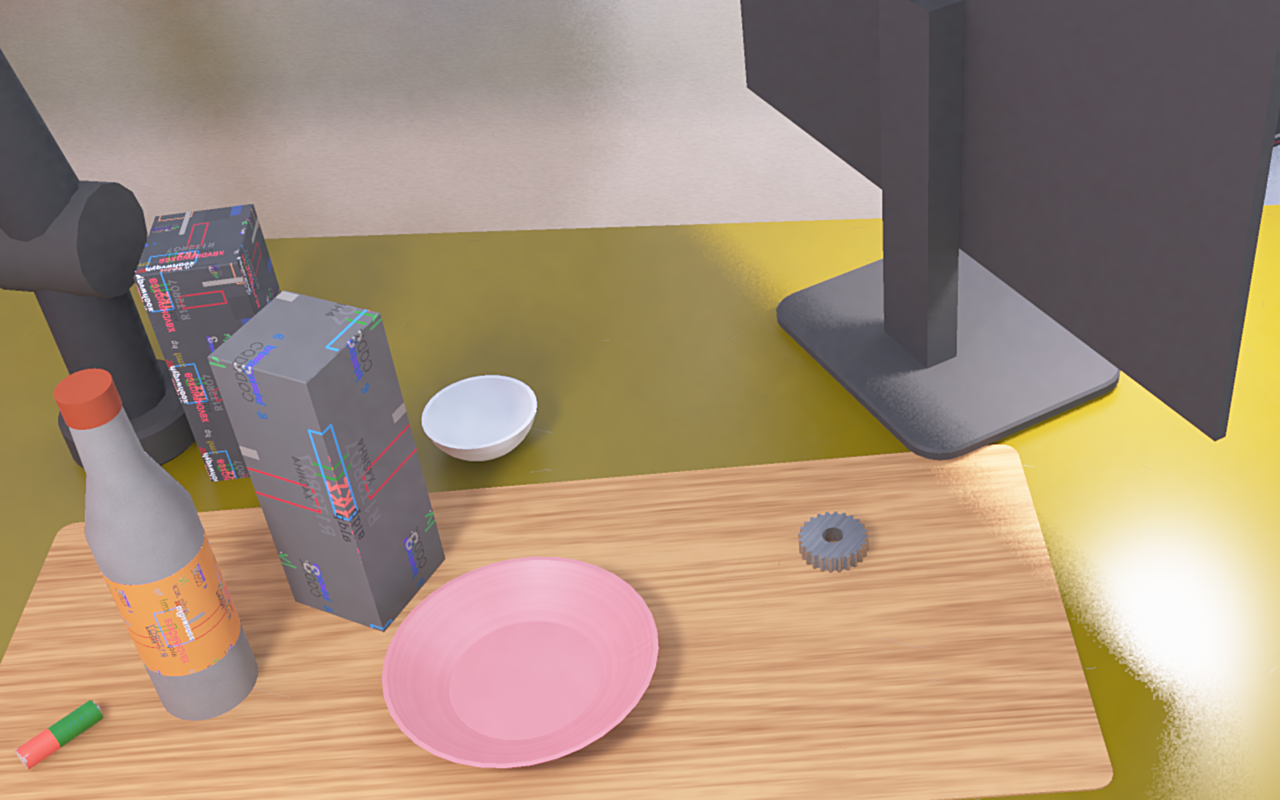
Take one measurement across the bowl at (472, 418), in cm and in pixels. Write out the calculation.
True size: about 7.8 cm
Opposite edges: (422, 418), (533, 418)
Size in the image = 533 - 422 = 111 px
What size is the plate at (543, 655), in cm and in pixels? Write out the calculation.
True size: about 16.1 cm
Opposite edges: (384, 695), (655, 628)
Size in the image = sqrt((655 - 384)^2 + (695 - 628)^2) = 279 px
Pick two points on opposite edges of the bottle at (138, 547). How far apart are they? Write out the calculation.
True size: about 5.8 cm
Opposite edges: (98, 566), (199, 520)
Size in the image = sqrt((199 - 98)^2 + (566 - 520)^2) = 111 px
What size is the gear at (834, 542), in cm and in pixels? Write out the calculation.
True size: about 4.2 cm
Opposite edges: (799, 542), (867, 542)
Size in the image = 867 - 799 = 68 px
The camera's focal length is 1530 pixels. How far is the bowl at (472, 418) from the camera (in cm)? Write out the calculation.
Distance = focal length * true size / size in the image = 1530 * 7.8 / 111 = 107.5 cm
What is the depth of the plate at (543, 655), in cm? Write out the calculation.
Distance = focal length * true size / size in the image = 1530 * 16.1 / 279 = 88.3 cm
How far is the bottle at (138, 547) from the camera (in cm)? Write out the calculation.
Distance = focal length * true size / size in the image = 1530 * 5.8 / 111 = 79.9 cm
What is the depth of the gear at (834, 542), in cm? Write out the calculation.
Distance = focal length * true size / size in the image = 1530 * 4.2 / 68 = 94.5 cm
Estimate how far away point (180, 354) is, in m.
1.022
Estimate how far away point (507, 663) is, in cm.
91.8
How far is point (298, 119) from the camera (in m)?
1.424
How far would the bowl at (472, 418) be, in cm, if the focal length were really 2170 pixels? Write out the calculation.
Distance = focal length * true size / size in the image = 2170 * 7.8 / 111 = 152.5 cm
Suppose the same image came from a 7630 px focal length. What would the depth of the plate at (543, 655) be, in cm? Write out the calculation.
Distance = focal length * true size / size in the image = 7630 * 16.1 / 279 = 440.3 cm
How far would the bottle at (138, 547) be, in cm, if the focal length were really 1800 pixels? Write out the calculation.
Distance = focal length * true size / size in the image = 1800 * 5.8 / 111 = 94.1 cm
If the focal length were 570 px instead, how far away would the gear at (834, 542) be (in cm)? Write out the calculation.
Distance = focal length * true size / size in the image = 570 * 4.2 / 68 = 35.2 cm
